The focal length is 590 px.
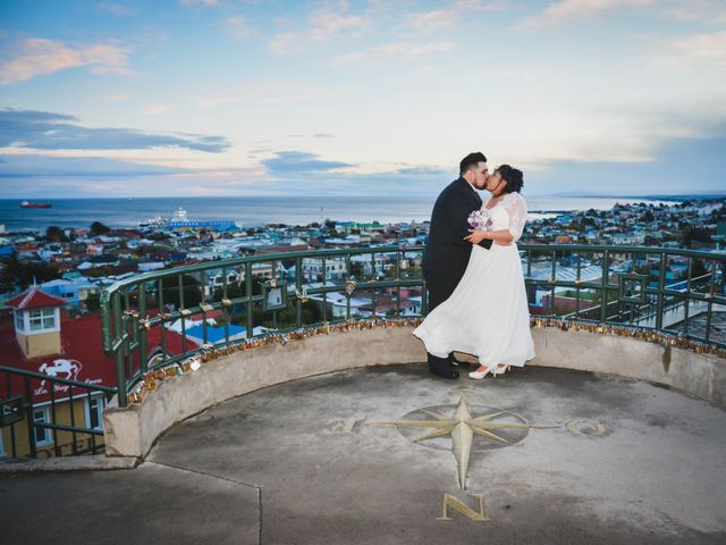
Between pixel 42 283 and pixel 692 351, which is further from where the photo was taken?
pixel 42 283

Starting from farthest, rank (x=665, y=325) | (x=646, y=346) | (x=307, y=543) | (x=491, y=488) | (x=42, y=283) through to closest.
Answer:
1. (x=42, y=283)
2. (x=665, y=325)
3. (x=646, y=346)
4. (x=491, y=488)
5. (x=307, y=543)

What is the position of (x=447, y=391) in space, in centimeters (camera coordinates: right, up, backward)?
(79, -111, -554)

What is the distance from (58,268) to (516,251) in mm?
56671

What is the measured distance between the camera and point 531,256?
654cm

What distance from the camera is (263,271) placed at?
735 cm

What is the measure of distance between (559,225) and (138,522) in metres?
28.6

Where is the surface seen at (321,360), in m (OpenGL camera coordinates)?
(-0.43, -0.91, -6.10)

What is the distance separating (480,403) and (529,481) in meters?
1.49

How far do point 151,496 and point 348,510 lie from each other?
122 centimetres

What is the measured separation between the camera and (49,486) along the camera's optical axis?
3.67 metres

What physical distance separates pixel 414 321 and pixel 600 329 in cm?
192

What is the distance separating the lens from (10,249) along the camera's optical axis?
6444 centimetres

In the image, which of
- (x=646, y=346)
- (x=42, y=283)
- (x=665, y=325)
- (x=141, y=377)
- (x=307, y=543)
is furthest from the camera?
(x=42, y=283)

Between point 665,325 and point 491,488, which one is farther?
point 665,325

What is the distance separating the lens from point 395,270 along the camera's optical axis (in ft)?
21.6

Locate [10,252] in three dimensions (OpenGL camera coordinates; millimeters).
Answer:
(-35441, 1997, -59438)

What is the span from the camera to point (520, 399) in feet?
17.5

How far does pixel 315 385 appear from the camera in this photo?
5738 mm

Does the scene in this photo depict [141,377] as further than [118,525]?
Yes

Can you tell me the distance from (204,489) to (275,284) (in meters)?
2.39

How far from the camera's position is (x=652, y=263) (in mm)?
7066

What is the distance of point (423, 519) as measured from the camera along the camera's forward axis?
328 centimetres
